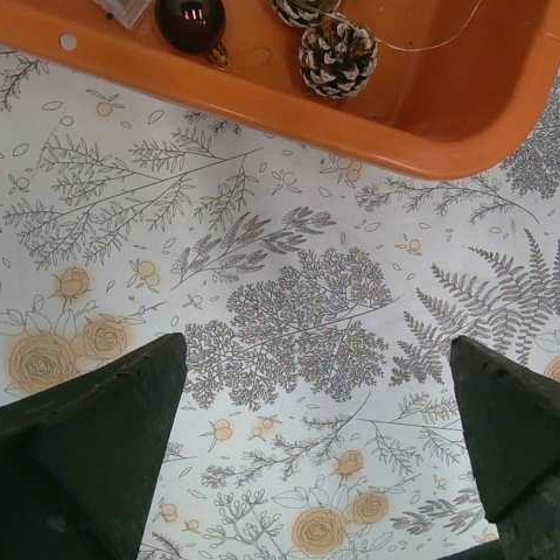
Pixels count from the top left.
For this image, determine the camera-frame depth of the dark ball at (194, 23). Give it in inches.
The depth is 9 inches.
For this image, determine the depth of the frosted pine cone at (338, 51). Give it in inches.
The depth is 9 inches.
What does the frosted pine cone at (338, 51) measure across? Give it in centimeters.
4 centimeters
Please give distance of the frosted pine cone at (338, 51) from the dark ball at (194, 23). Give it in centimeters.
About 8 centimeters.
